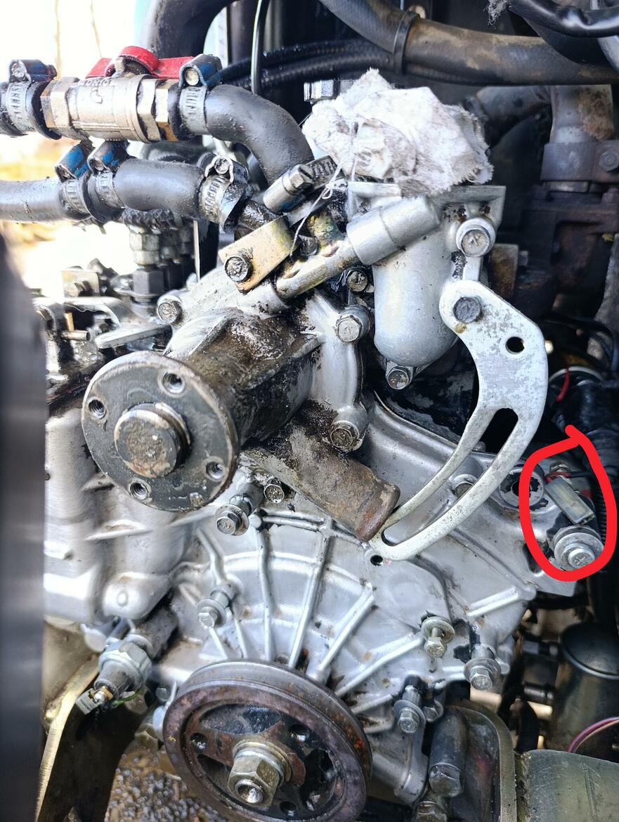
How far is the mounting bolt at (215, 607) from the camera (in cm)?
38.4
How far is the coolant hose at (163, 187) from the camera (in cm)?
28.1
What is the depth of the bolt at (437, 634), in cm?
36.0
